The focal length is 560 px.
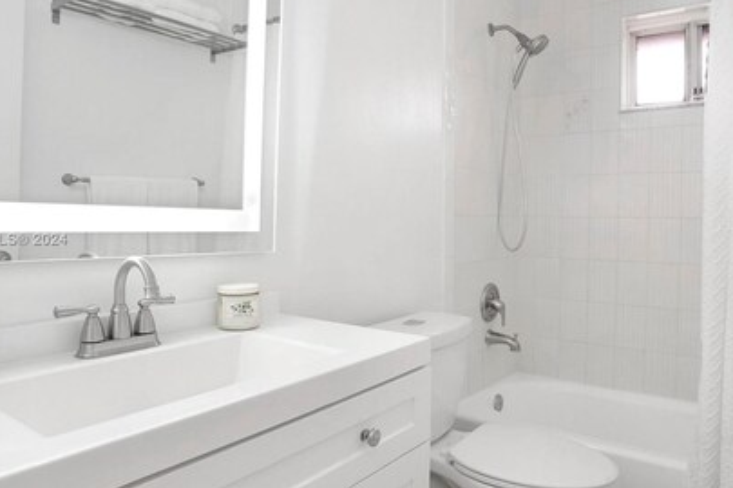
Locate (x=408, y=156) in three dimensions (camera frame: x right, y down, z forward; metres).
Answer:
(0.15, -0.31, 1.95)

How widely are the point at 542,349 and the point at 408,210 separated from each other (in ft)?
3.74

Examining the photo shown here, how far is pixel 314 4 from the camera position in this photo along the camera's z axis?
1583mm

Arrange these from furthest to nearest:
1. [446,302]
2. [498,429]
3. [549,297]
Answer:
[549,297] → [446,302] → [498,429]

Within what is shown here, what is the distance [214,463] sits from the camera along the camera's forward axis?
2.49 feet

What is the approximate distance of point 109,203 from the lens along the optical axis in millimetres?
1178

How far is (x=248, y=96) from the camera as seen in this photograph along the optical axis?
1.42 m

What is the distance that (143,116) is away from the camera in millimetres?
1240

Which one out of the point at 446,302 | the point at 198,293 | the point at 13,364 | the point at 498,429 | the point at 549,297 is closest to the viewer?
the point at 13,364

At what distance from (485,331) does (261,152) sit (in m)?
1.39

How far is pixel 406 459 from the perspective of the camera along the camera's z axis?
44.1 inches

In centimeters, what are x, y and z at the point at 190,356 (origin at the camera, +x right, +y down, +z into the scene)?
(-35, 23, 116)

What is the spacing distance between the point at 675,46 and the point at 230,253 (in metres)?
2.13

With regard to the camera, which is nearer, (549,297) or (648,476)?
(648,476)

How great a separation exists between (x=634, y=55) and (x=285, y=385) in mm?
2310

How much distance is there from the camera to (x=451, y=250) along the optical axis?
2.18 meters

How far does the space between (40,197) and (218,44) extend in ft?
1.78

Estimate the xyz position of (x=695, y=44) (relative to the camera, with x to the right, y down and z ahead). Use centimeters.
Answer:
(141, -86, 228)

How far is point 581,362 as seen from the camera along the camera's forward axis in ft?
8.21

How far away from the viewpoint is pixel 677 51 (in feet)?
7.64

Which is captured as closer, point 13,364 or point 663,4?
point 13,364

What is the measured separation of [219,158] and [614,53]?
189 centimetres

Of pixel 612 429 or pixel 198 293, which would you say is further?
pixel 612 429
